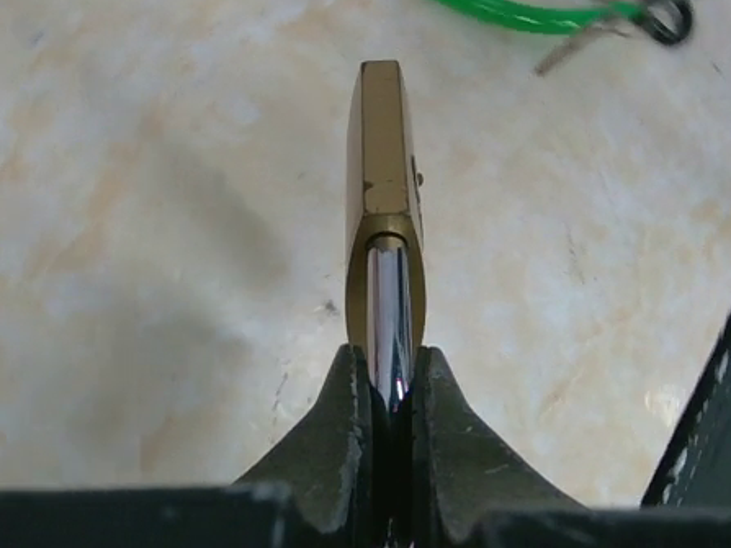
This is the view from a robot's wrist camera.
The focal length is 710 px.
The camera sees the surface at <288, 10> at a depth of 0.302 m.
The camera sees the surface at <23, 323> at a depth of 0.225 m.
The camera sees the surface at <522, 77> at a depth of 0.354 m.
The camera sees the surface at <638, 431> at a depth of 0.326 m.
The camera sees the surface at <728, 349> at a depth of 0.367 m.
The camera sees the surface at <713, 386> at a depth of 0.355 m.
